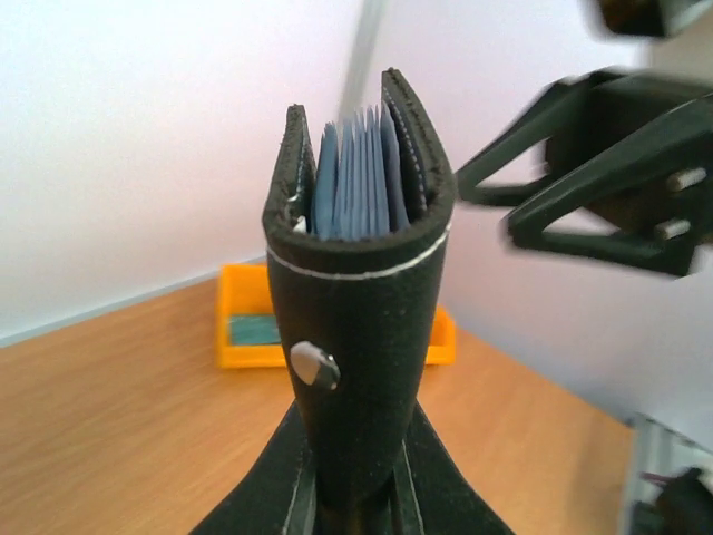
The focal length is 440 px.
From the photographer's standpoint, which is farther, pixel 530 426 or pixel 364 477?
pixel 530 426

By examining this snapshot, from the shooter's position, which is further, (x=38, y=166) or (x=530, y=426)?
(x=530, y=426)

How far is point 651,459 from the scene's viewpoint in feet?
2.111

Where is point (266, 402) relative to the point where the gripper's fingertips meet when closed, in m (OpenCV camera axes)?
(-0.114, 0.148, 0.475)

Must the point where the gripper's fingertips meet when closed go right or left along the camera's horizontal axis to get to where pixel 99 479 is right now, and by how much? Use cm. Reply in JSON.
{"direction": "left", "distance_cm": 25.6}

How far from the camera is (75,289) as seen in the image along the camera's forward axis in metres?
0.623

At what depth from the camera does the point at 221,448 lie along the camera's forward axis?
0.498 m

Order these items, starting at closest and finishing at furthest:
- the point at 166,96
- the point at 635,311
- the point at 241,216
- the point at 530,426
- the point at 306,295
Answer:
the point at 306,295, the point at 166,96, the point at 530,426, the point at 635,311, the point at 241,216

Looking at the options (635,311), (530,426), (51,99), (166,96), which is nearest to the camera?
(51,99)

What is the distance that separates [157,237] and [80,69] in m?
0.268

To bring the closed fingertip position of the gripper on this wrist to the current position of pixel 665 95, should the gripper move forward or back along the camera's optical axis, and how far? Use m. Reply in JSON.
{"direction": "forward", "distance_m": 0.074}

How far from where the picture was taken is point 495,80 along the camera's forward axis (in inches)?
28.90

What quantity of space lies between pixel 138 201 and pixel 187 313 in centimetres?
18.6

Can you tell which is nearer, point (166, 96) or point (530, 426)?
point (166, 96)

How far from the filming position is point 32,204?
20.79 inches

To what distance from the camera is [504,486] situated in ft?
1.784

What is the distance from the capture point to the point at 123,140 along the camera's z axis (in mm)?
581

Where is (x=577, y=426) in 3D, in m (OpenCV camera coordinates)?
(0.351, 0.253, 0.676)

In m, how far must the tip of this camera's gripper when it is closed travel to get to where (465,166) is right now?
0.145

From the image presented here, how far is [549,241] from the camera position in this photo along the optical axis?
0.168 meters

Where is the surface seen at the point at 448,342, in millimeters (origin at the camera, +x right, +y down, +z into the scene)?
(153, 125, 697)

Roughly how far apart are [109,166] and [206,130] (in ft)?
0.515

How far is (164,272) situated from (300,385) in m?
0.750

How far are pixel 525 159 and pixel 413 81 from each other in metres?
0.261

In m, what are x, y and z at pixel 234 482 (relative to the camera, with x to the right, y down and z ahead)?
(-0.127, 0.234, 0.466)

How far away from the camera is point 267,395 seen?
1.910ft

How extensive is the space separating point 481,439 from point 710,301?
39.6 centimetres
